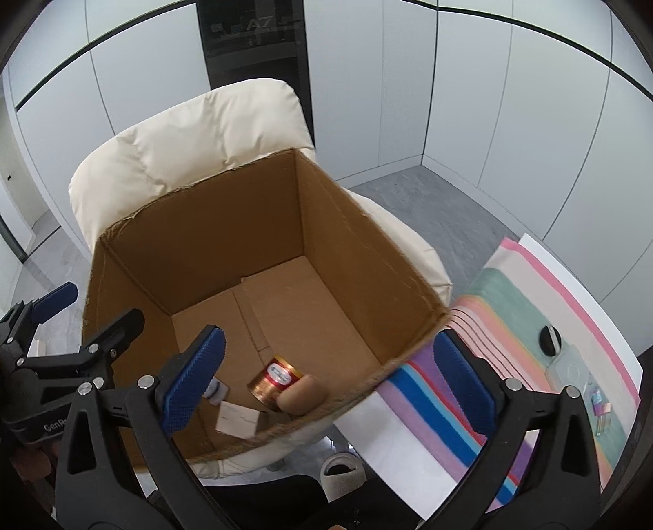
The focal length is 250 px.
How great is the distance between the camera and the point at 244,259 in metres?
0.40

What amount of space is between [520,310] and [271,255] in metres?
0.44

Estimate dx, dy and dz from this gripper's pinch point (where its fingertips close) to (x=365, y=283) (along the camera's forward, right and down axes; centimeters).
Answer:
(15.6, 4.2, -0.5)

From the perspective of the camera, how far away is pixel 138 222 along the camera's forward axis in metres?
0.25

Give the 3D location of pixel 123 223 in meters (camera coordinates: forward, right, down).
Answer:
(0.234, -0.255, -0.041)

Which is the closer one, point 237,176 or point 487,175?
point 237,176

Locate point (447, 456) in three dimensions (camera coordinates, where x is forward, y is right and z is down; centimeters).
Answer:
(20.8, 14.8, 24.5)

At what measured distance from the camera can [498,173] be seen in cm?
100.5

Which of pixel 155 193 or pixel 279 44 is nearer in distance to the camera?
pixel 155 193

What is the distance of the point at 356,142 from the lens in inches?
44.54

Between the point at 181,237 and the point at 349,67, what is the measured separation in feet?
3.18

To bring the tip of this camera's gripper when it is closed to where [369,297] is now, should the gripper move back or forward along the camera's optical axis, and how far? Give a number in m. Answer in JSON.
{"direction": "forward", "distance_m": 0.161}

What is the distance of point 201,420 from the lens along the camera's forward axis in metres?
0.28

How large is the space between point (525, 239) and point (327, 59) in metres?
0.92

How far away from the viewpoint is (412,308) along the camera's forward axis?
0.690 ft

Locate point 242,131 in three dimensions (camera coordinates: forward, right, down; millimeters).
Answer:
(426, -166, -244)

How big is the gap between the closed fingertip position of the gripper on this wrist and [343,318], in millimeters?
271

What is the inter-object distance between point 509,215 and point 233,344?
52.73 inches

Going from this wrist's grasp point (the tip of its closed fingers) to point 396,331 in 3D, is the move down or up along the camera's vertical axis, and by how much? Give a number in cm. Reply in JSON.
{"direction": "down", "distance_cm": 4.5}

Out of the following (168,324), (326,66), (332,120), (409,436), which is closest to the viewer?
(409,436)

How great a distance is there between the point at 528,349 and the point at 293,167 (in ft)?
1.48

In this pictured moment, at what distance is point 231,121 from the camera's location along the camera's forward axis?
1.363 feet

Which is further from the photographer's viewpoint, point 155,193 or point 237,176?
point 155,193

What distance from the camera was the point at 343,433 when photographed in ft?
0.81

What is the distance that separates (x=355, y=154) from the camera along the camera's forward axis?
118.3 centimetres

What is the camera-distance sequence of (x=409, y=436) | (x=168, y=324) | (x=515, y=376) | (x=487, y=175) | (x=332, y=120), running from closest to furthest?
(x=409, y=436) < (x=515, y=376) < (x=168, y=324) < (x=332, y=120) < (x=487, y=175)

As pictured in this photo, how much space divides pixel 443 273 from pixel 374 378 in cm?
23.1
